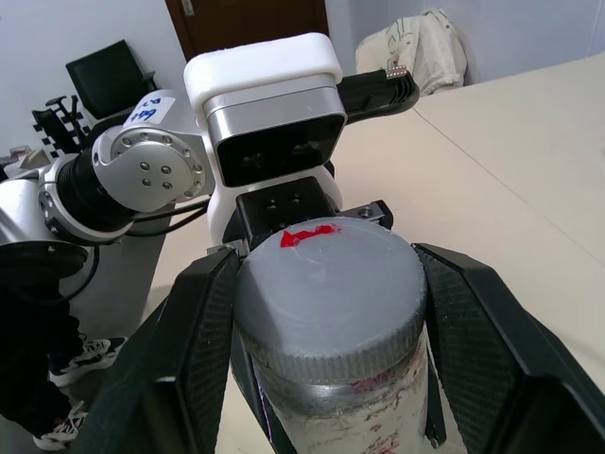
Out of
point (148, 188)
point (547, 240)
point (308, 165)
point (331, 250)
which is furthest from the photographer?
point (547, 240)

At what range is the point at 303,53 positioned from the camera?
109 mm

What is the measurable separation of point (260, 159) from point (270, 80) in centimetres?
2.6

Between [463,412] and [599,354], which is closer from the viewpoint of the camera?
[463,412]

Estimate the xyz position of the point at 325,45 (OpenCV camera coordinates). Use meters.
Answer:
(0.009, -0.055, 0.113)

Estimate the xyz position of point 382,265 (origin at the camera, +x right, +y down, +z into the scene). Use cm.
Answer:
(2.0, 0.9, 8.8)

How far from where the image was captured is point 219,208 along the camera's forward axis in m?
0.162

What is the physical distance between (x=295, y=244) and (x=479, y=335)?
49mm

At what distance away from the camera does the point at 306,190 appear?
5.87 inches

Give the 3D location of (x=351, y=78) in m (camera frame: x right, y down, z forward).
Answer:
(0.020, -0.056, 0.141)

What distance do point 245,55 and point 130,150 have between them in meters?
0.123

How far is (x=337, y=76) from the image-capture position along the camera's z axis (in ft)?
0.371

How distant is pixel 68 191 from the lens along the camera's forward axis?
0.235m

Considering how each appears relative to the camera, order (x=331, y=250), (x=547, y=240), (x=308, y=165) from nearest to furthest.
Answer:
(x=331, y=250), (x=308, y=165), (x=547, y=240)

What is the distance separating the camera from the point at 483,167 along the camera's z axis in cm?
44.8

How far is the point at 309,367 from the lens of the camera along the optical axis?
7.5 cm

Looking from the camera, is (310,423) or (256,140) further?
(256,140)

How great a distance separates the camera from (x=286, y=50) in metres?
0.110

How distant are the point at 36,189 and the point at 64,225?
34 mm

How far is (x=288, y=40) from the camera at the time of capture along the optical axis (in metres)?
0.111

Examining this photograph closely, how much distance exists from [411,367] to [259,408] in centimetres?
4.5

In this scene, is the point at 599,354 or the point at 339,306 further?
the point at 599,354
